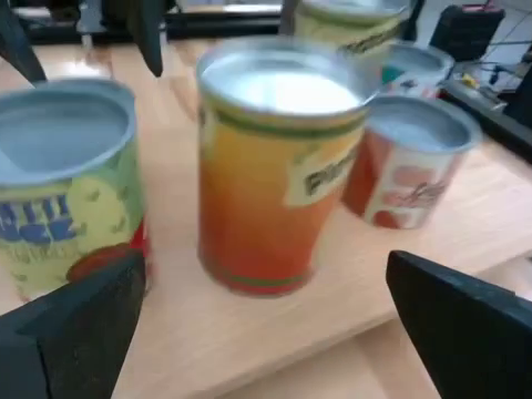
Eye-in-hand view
How much more forward travel do the fingers need to be level with the orange can at (268, 166) in inches? Reply in plain English.
Only counting the approach direction, the orange can at (268, 166) is forward of the fingertip plane by 0.9 inches.

Is the green can at (41, 188) less than 2 inches from where the fingers end?
No.

Aligning with the orange can at (268, 166). Lateral correction? Vertical correction in inches? Reply in plain English.
For a straight-on approach to the orange can at (268, 166), shift the end effector 0.0 inches left and 0.9 inches up.

